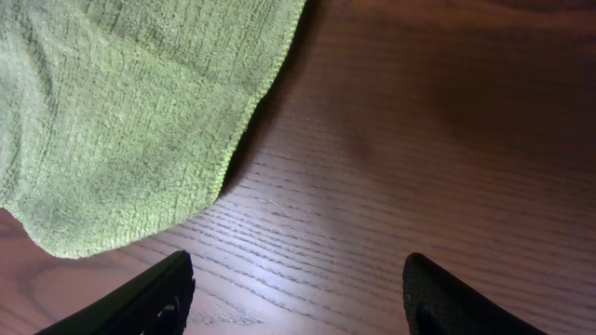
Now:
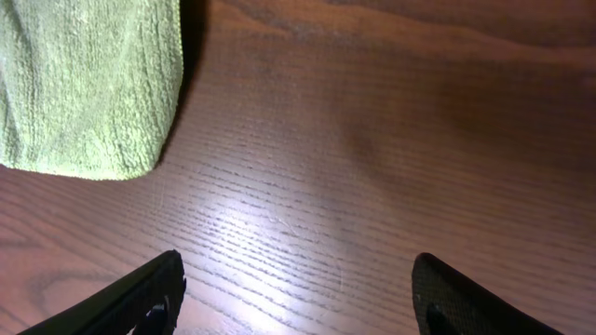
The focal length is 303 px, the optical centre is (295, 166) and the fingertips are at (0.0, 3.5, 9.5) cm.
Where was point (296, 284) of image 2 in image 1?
[288, 265]
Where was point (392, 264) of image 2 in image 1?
[385, 242]
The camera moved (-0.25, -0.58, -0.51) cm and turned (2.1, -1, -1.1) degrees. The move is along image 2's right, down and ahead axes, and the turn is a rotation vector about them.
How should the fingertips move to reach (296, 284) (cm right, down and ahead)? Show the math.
Same point in image 1: (288, 265)
Lens distortion: small
Without the rotation = (288, 265) rotated by (-2.1, 1, 1.1) degrees = (291, 277)
Shift in y = 277 - 284 = -7 px, too small to triangulate
Estimated depth ≈ 18.0 cm
Right of the camera = (x - centre x) · depth / focal length = (296 - 295) · 18.0 / 303 = 0.1 cm
Down from the camera = (y - centre y) · depth / focal length = (284 - 166) · 18.0 / 303 = 7.0 cm
Offset = (right, down, depth) - fingertips = (0.1, 7.0, 18.0) - (0.0, 3.5, 9.5) = (0.1, 3.5, 8.5) cm
Between the fingers? no
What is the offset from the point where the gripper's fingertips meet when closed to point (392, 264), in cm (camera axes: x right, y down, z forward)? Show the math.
Same point in image 1: (385, 242)
Lens distortion: small
Without the rotation = (385, 242) rotated by (-2.1, 1, 1.1) degrees = (390, 256)
Shift in y = 256 - 264 = -8 px, too small to triangulate
Estimated depth ≈ 16.4 cm
Right of the camera = (x - centre x) · depth / focal length = (392 - 295) · 16.4 / 303 = 5.3 cm
Down from the camera = (y - centre y) · depth / focal length = (264 - 166) · 16.4 / 303 = 5.3 cm
Offset = (right, down, depth) - fingertips = (5.3, 5.3, 16.4) - (0.0, 3.5, 9.5) = (5.3, 1.8, 6.9) cm
Between the fingers? no
